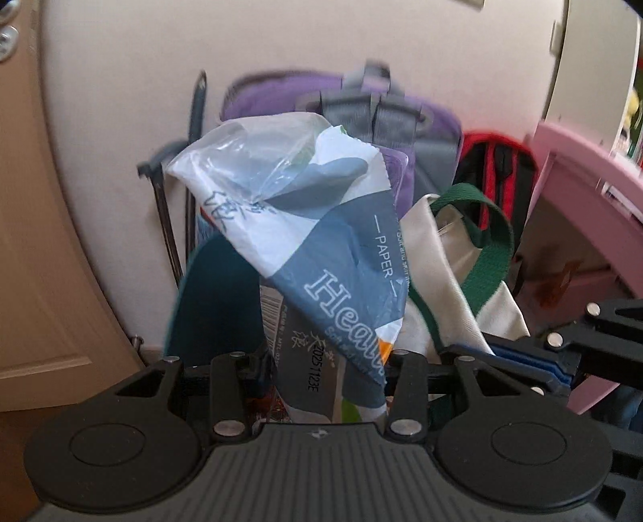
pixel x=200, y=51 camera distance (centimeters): 34.4
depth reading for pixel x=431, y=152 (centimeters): 31.8
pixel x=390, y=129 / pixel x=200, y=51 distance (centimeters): 31.7
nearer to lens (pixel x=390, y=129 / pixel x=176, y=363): pixel x=176, y=363
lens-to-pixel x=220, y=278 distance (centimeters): 26.4
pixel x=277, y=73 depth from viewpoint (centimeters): 39.0
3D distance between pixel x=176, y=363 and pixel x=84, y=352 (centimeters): 72.5
